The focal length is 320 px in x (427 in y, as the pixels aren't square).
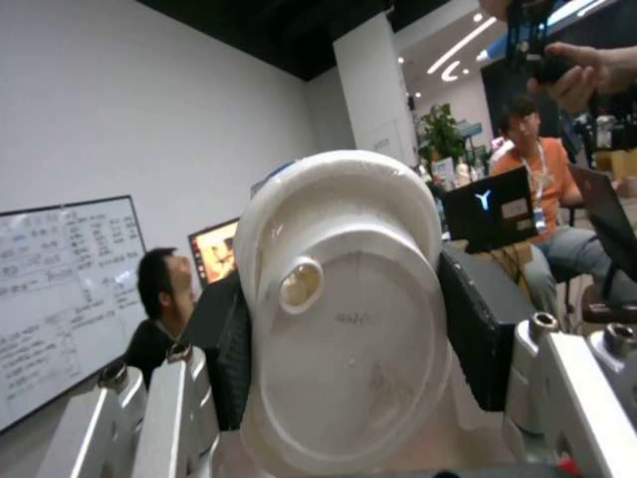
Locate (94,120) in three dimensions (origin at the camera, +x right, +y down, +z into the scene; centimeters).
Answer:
(-170.2, -69.3, 244.4)

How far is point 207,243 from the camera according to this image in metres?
1.264

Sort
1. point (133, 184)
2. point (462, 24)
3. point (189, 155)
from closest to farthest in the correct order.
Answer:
point (133, 184) → point (189, 155) → point (462, 24)

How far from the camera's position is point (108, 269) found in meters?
2.275

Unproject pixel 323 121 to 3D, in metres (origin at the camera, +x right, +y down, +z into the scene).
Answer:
(0.116, -1.659, 5.939)

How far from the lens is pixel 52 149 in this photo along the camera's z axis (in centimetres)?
215.4

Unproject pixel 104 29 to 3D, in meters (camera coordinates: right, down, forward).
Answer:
(-1.777, -1.328, 2.669)

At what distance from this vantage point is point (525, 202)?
4.373 feet

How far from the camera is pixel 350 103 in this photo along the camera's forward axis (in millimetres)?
5443

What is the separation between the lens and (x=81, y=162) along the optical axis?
90.49 inches

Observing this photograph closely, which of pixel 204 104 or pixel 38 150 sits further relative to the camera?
pixel 204 104

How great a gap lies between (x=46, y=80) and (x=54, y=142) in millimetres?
334

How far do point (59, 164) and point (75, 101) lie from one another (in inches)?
16.57

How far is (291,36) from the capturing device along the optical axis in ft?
16.943

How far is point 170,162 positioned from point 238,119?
4.294 feet

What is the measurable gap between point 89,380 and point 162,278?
3.764 feet

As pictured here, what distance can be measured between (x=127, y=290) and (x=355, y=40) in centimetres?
456.4

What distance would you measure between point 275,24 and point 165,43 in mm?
2285

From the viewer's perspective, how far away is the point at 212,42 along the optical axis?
393.4cm

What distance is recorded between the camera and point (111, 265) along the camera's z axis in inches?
90.65

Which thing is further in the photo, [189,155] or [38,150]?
[189,155]

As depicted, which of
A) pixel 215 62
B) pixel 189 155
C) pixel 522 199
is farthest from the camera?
pixel 215 62

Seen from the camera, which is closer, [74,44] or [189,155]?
[74,44]
